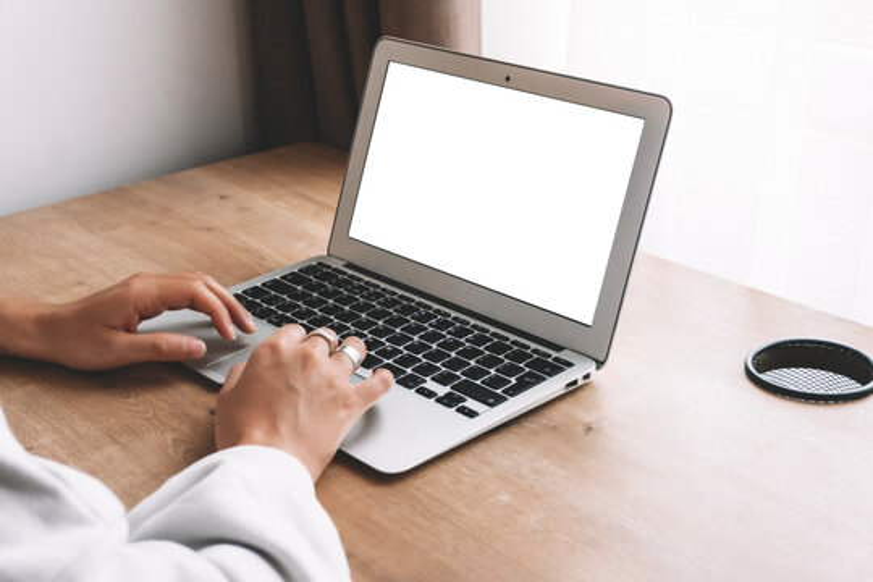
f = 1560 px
**Question:** Give the depth of the laptop screen bezel relative to the camera. Report lengths in millimetres. Return JSON.
**Answer:** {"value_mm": 1109}

**Question:** How far does the blank white laptop screen near [495, 188] sit from the laptop screen bezel near [477, 293]? Report lengths in millimetres. Return JSON.
**Answer:** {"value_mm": 76}

**Question:** Tell me the distance from the viewpoint to the laptop keyboard. Report lengths in millimetres. Return JSON.
**Answer:** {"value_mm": 1083}

**Question:** Could you tell me the width of the silver laptop near [466, 243]? Report lengths in millimetres. Return JSON.
**Answer:** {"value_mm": 310}

**Question:** How far is the laptop hinge from where the picture was taken? Report lengths in millimetres. Return JSON.
**Answer:** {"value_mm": 1124}

**Question:** In this picture, how far from the camera is the silver laptop near [466, 243]? Report lengths in millimetres. Return JSON.
**Answer:** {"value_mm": 1123}

**Question:** Quick check: how far is the laptop hinge near [456, 307] from the black key near [479, 393]? Report lengths in millimetres. Return JSON.
**Answer:** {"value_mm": 125}

